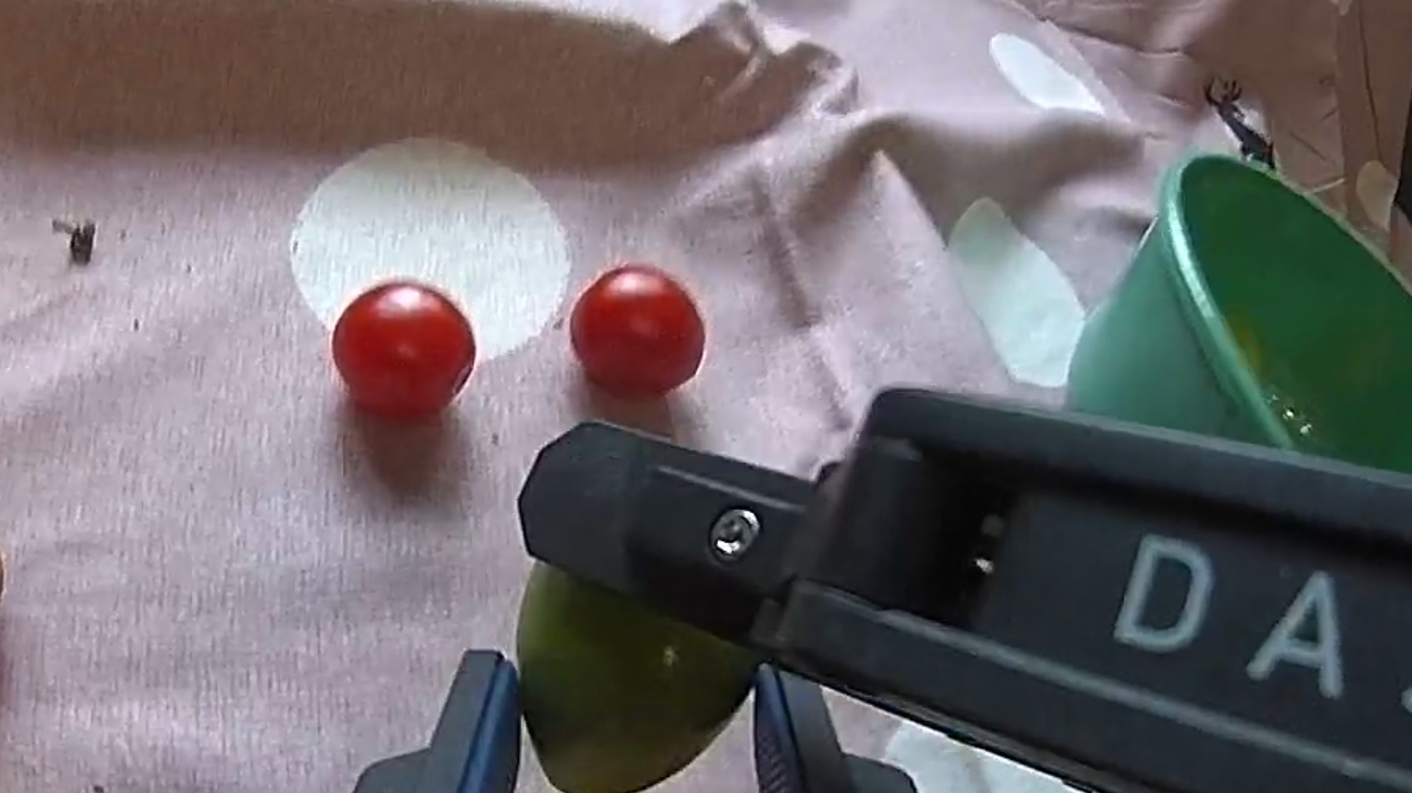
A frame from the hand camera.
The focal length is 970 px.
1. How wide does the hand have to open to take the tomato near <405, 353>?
~2.8 centimeters
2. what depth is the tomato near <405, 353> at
~17.8 centimeters
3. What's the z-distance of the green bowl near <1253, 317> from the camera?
~29.6 centimeters
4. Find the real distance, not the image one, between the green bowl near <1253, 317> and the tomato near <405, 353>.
~28.9 centimeters
